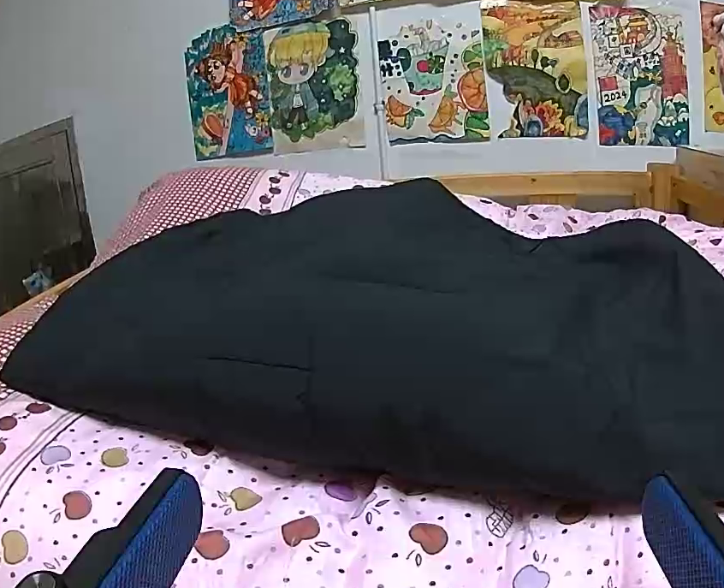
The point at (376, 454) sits 0.244 metres from the camera.
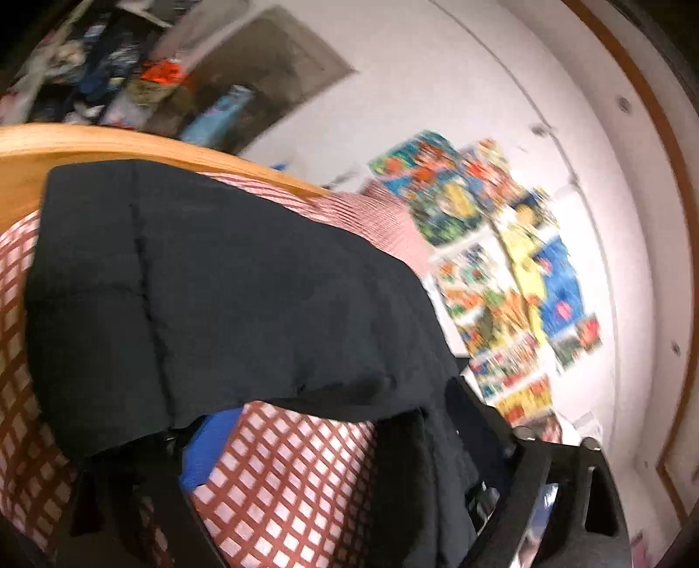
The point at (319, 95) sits 0.981 metres from the camera.
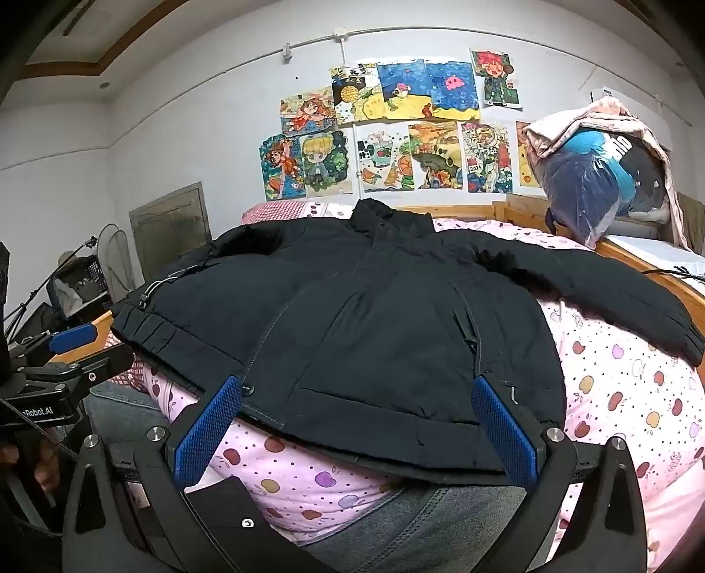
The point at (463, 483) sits 0.137 metres from the camera.
